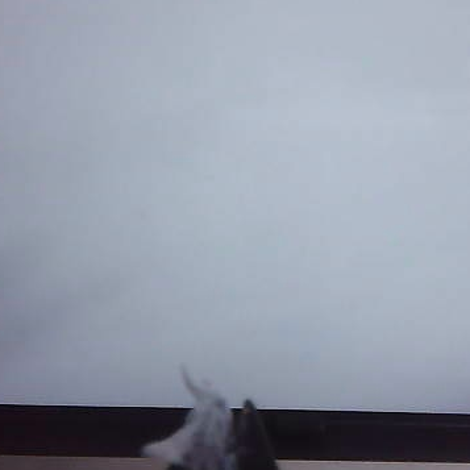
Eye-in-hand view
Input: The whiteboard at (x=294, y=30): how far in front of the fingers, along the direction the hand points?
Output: approx. 262 mm
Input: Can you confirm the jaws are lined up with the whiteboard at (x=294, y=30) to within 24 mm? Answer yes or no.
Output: yes
